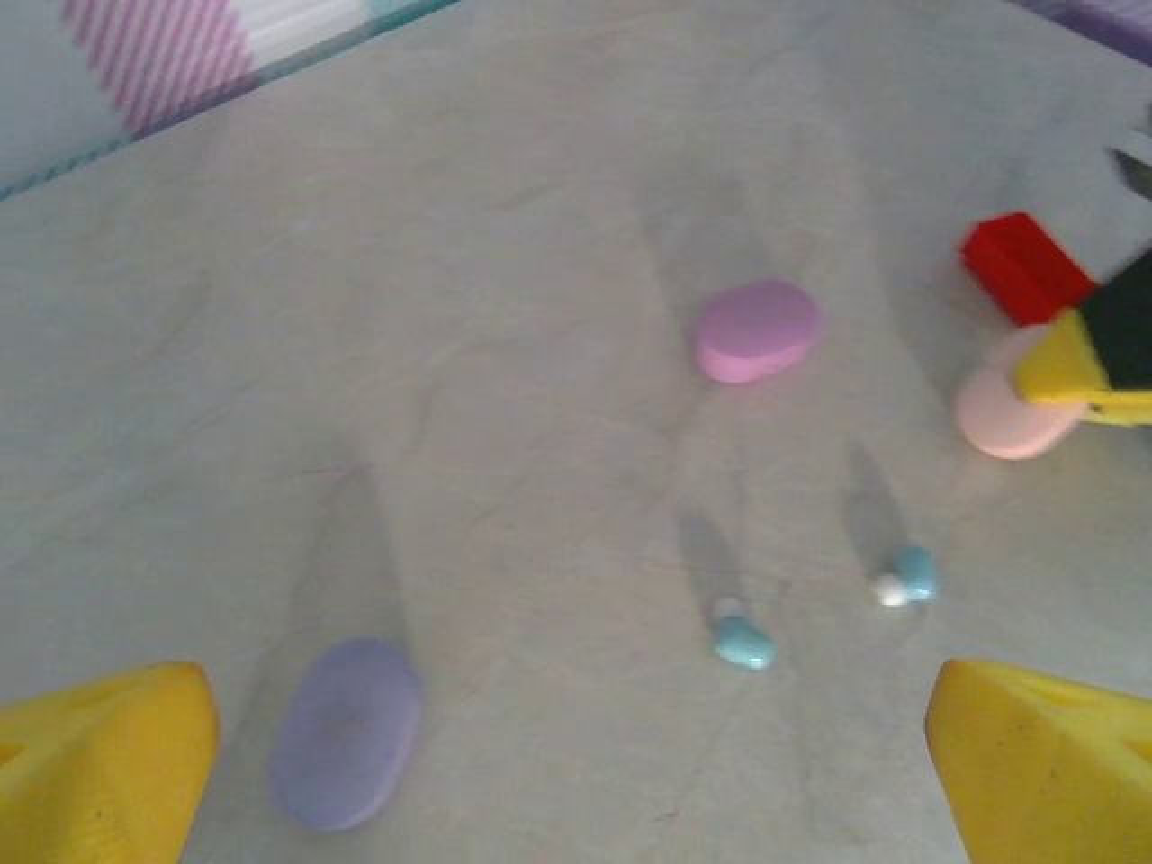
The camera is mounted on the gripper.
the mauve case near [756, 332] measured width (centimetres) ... 6
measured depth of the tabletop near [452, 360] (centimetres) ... 33
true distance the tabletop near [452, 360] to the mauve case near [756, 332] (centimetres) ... 14
